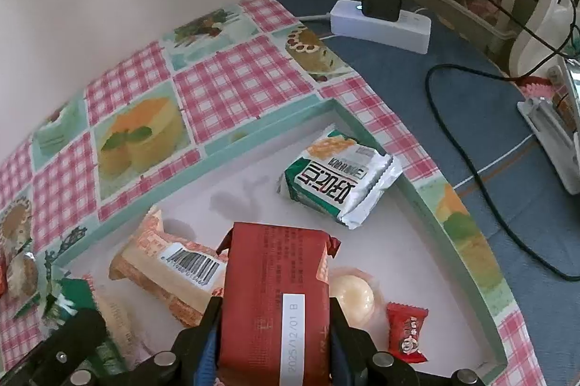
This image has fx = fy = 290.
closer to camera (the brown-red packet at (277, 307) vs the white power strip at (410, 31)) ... The brown-red packet.
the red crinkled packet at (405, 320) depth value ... 16 cm.
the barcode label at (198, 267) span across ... 2 cm.
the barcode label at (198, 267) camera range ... 17 cm.
